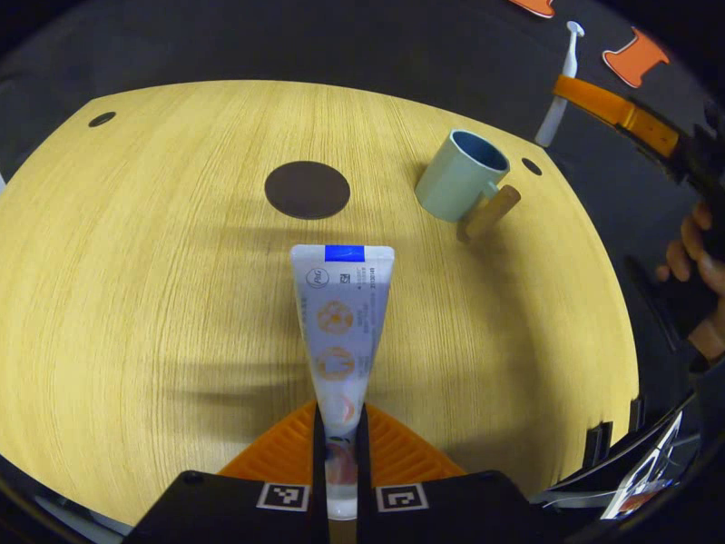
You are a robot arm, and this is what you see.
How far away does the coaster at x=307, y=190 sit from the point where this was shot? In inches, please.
roughly 10.7 in
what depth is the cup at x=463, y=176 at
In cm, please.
roughly 25.8 cm
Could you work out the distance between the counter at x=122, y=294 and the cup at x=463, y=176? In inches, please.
roughly 12.8 in
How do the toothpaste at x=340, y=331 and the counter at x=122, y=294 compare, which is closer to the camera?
the toothpaste
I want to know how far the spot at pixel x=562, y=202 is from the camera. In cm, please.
roughly 43.7 cm
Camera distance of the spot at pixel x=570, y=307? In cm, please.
roughly 31.2 cm
